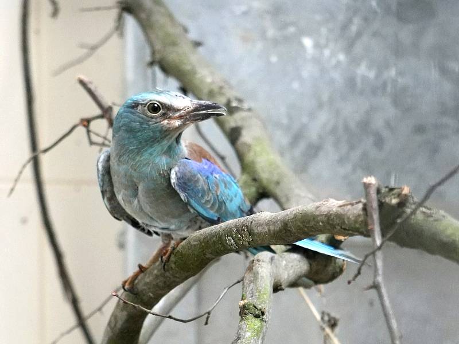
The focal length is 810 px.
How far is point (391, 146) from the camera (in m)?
0.672
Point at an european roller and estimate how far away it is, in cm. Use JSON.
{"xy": [170, 175], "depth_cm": 71.9}
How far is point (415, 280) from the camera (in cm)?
60.1
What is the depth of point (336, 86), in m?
0.819
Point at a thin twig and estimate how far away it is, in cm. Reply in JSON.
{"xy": [179, 319], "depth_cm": 57.4}
